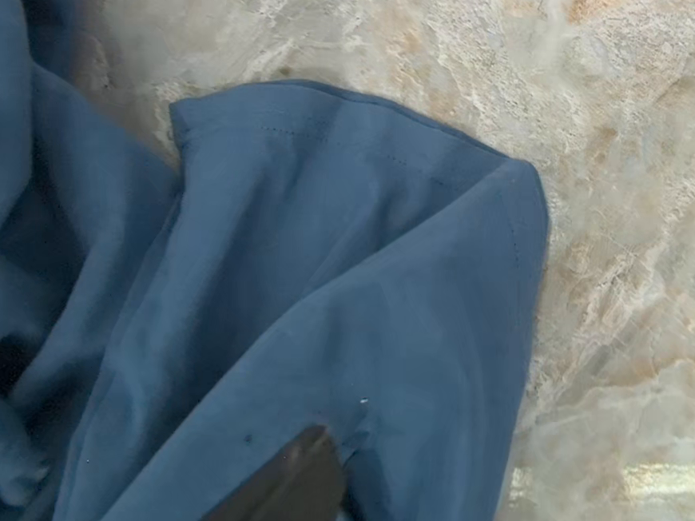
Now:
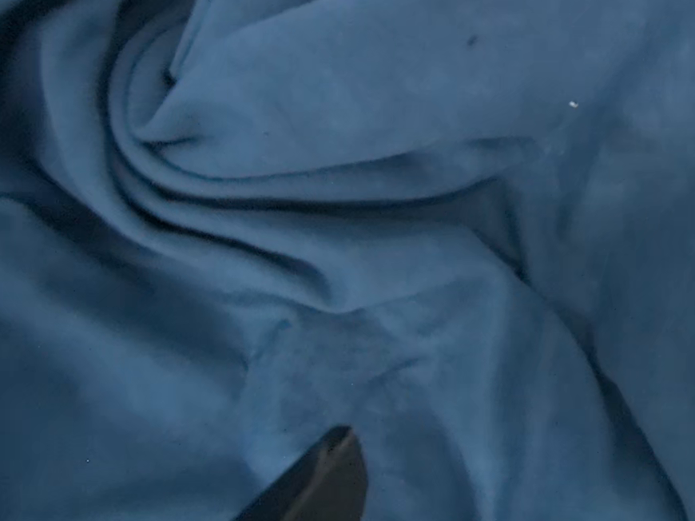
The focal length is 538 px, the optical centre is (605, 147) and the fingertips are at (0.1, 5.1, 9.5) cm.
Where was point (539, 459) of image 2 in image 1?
out of view
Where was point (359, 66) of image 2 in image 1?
[174, 512]
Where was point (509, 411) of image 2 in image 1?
out of view
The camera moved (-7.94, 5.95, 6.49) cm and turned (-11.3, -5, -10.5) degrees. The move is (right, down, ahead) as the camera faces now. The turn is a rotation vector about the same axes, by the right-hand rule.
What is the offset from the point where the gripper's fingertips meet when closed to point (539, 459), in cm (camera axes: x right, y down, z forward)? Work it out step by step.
Same point in image 1: out of view, so can't triangulate
Depth by eye ≈ 15.2 cm
Right of the camera ≈ -1.8 cm
Down from the camera ≈ 8.2 cm
Offset = (right, down, depth) − fingertips = (-1.8, 8.2, 15.2) − (0.1, 5.1, 9.5) = (-1.9, 3.1, 5.7) cm
Would the fingertips close on that exact spot? no
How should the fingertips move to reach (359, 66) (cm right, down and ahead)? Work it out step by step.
Same point in image 1: (174, 512)
Lens distortion: small, but non-square pixels can throw off triangulation
Depth by eye ≈ 12.7 cm
Right of the camera = (x − centre x) × depth / focal length = (359 − 605) × 12.7 / 538 = -5.8 cm
Down from the camera = (y − centre y) × depth / focal length = (66 − 147) × 12.7 / 538 = -1.9 cm
Offset = (right, down, depth) − fingertips = (-5.8, -1.9, 12.7) − (0.1, 5.1, 9.5) = (-5.9, -7.0, 3.2) cm
Would the fingertips close on that exact spot? no
